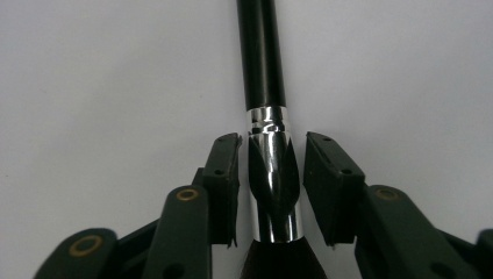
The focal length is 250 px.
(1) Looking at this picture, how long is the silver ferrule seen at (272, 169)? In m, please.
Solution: 0.05m
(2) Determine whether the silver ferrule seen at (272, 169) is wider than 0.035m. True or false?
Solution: false
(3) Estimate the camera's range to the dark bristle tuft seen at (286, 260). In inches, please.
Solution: 3in
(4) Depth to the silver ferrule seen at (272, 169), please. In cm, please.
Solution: 8cm
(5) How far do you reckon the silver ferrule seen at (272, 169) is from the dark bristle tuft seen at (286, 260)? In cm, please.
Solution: 3cm
